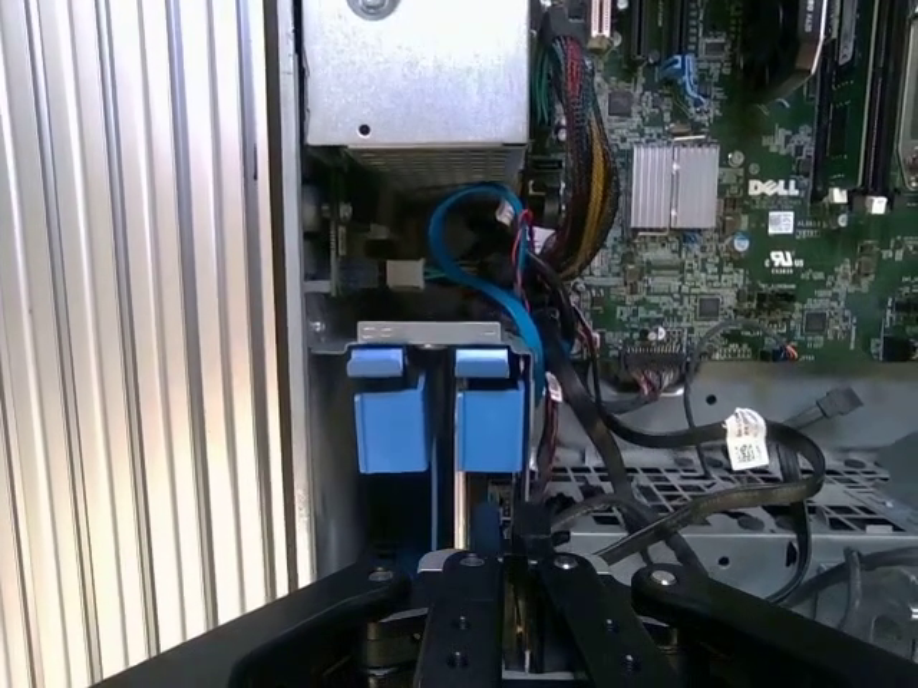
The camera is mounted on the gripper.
**Length of the white tag seen at [748, 447] (longest side)?
[A] 6 millimeters [B] 19 millimeters [C] 35 millimeters [D] 10 millimeters**
C

**To pick up the white tag seen at [748, 447], how wide is it across?
[A] 22 millimeters [B] 11 millimeters**
A

**How far is the white tag seen at [748, 447] to the green motherboard seen at [798, 257]?
[A] 105 millimeters [B] 220 millimeters**
A

